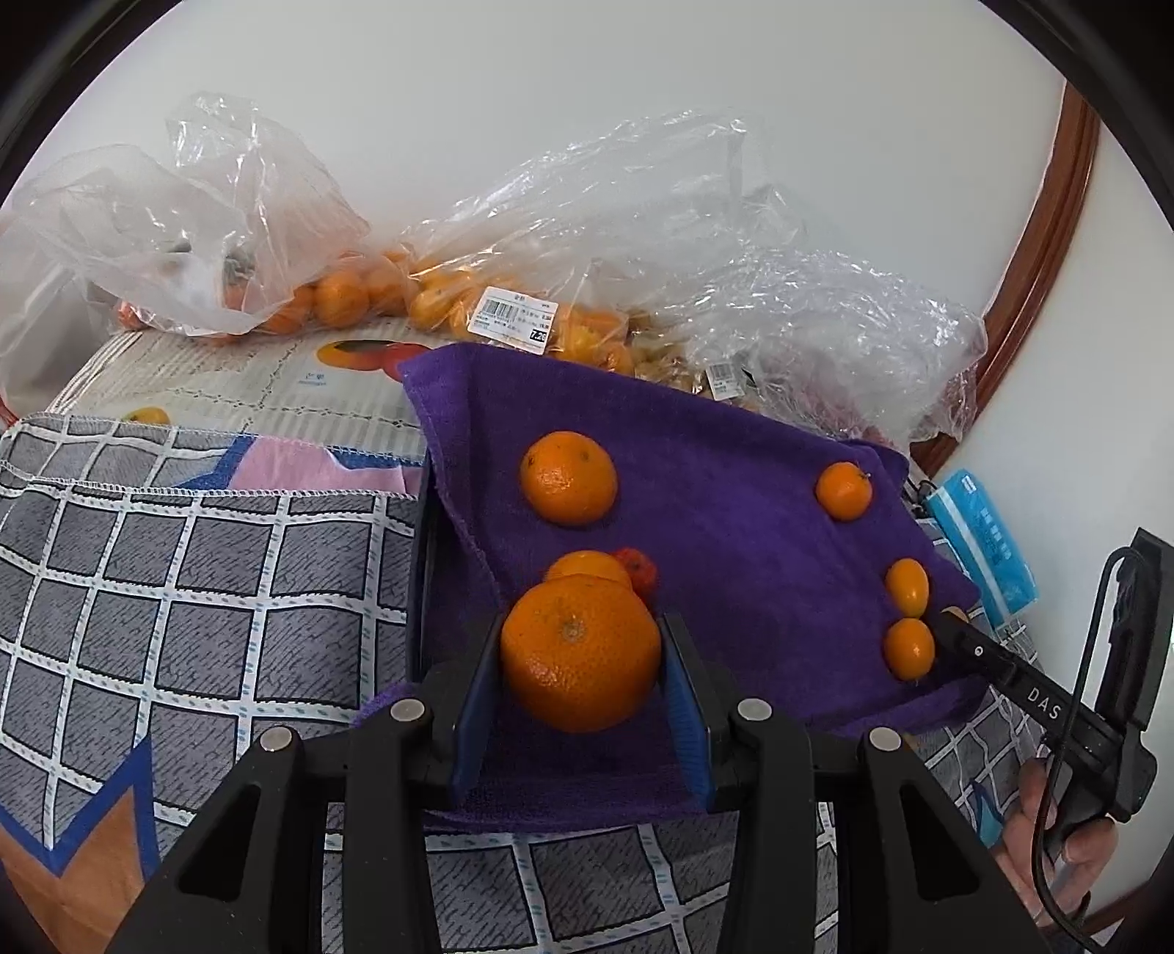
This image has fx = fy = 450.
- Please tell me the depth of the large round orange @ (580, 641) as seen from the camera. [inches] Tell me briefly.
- Looks like 3.8 inches.
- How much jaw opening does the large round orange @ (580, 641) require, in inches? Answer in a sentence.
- I'd estimate 1.4 inches.
